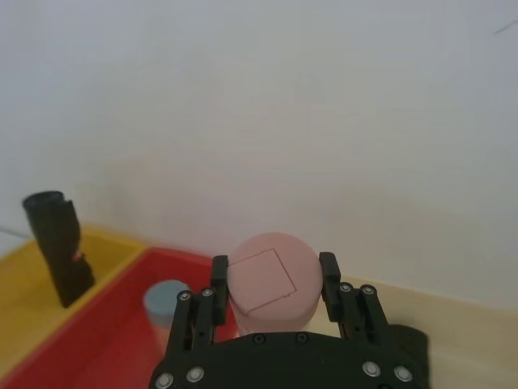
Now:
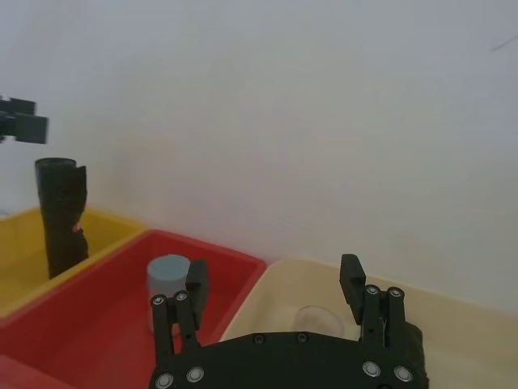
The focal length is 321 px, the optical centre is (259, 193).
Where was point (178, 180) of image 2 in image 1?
[169, 197]
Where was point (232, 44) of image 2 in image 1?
[201, 55]
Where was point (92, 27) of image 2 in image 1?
[58, 48]
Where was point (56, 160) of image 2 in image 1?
[42, 196]
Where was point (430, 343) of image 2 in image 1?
[438, 345]
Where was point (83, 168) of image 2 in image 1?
[70, 202]
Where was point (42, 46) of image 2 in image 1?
[14, 72]
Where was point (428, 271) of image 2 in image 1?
[433, 275]
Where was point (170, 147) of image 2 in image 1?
[156, 166]
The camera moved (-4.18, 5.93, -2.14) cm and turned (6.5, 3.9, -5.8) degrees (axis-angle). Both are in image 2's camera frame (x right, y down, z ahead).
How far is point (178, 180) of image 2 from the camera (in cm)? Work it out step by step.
In image 1: (169, 197)
Lens distortion: small
Corrected for the turn = (169, 197) rotated by (-6.5, -3.9, 5.8) degrees = (142, 224)
Parallax in y = 224 − 180 = 44 px
Pixels from centre = 224 − 193 = 31 px
Depth = (focal length × move down − pixels from centre × move ahead) ÷ parallax = (321 × 5.93 − 31 × (-2.14)) ÷ 44 = (1903.53 − (-66.34)) ÷ 44 = 1969.87 ÷ 44 = 44.8 cm
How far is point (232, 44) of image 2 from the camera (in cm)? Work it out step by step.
In image 1: (201, 55)
Lens distortion: small
Corrected for the turn = (201, 55) rotated by (-6.5, -3.9, 5.8) degrees = (193, 89)
Parallax in y = 89 − 44 = 45 px
Pixels from centre = 89 − 193 = -104 px
Depth = (focal length × move down − pixels from centre × move ahead) ÷ parallax = (321 × 5.93 − (-104) × (-2.14)) ÷ 45 = (1903.53 − 222.56) ÷ 45 = 1680.97 ÷ 45 = 37.4 cm
